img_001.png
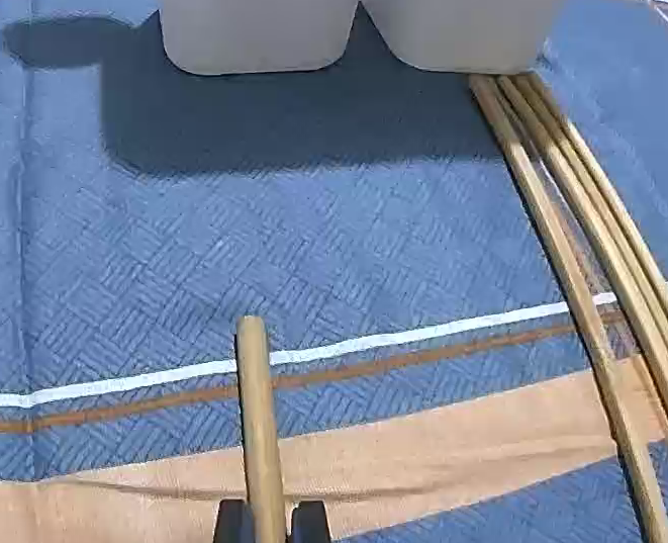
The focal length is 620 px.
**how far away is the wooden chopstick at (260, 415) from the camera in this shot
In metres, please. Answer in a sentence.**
Measured from the camera, the wooden chopstick at (260, 415) is 0.14 metres away.

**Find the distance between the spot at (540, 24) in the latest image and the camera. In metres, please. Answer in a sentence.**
The distance from the camera to the spot at (540, 24) in the latest image is 0.22 metres.

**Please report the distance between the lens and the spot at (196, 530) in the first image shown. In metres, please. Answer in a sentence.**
The spot at (196, 530) in the first image shown sits 0.12 metres from the camera.

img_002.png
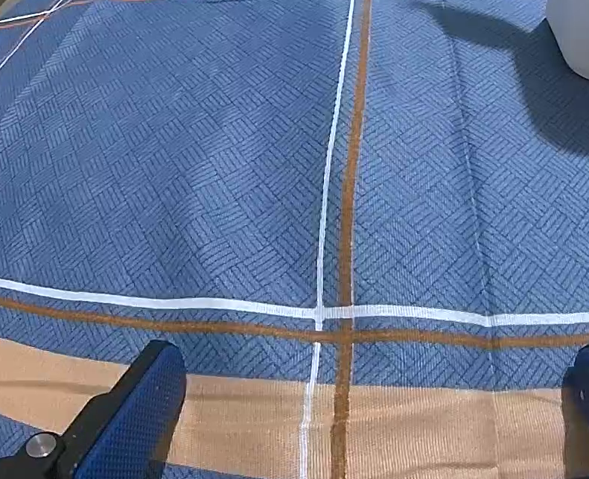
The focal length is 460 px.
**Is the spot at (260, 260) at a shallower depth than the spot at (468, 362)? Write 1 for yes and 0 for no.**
0

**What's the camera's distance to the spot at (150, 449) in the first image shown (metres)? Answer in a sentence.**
Measured from the camera, the spot at (150, 449) in the first image shown is 0.13 metres away.

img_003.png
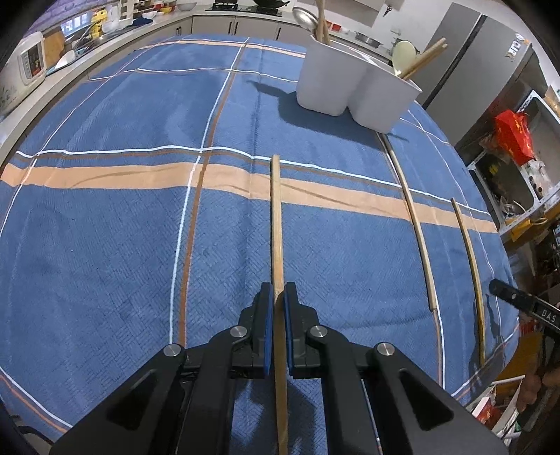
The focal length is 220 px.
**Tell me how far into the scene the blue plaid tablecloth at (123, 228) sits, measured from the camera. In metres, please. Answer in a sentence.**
The blue plaid tablecloth at (123, 228) appears at a camera distance of 0.12 metres.

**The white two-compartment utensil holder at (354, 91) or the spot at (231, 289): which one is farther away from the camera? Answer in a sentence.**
Ranking the white two-compartment utensil holder at (354, 91) and the spot at (231, 289) by depth, the farther comes out as the white two-compartment utensil holder at (354, 91).

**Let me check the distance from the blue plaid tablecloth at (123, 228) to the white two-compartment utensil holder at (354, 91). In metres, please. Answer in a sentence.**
The 3D distance between the blue plaid tablecloth at (123, 228) and the white two-compartment utensil holder at (354, 91) comes to 0.28 metres.

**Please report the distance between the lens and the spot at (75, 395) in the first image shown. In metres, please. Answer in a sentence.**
The spot at (75, 395) in the first image shown has a depth from the camera of 0.13 metres.

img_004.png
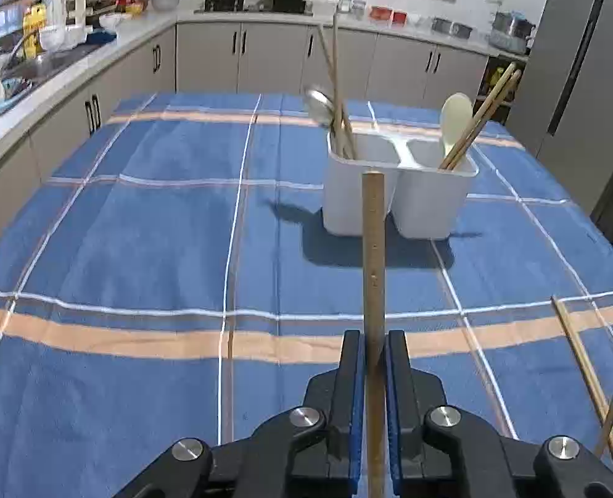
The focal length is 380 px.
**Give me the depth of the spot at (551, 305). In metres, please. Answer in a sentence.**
Along the camera's viewing axis, the spot at (551, 305) is 0.35 metres out.

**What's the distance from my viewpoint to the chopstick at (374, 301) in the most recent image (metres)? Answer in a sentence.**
Looking through the camera, the chopstick at (374, 301) in the most recent image is about 0.11 metres away.

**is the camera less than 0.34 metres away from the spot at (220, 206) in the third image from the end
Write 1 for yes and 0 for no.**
1

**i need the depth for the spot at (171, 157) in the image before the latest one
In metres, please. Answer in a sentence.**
The spot at (171, 157) in the image before the latest one has a depth from the camera of 0.16 metres.

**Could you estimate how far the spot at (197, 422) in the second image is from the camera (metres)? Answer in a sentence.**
The spot at (197, 422) in the second image lies at roughly 0.11 metres from the camera.

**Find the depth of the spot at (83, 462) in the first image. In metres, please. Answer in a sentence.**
The spot at (83, 462) in the first image is at a depth of 0.12 metres.

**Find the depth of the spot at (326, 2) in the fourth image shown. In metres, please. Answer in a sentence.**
From where the picture was taken, the spot at (326, 2) in the fourth image shown is about 2.28 metres away.

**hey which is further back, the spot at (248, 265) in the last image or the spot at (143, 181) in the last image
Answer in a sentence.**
Of the spot at (248, 265) in the last image and the spot at (143, 181) in the last image, the camera is farther from the spot at (143, 181) in the last image.

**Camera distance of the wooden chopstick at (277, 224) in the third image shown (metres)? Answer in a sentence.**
As far as I can tell, the wooden chopstick at (277, 224) in the third image shown is 0.15 metres from the camera.

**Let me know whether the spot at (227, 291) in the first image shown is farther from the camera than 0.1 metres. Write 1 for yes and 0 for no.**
1

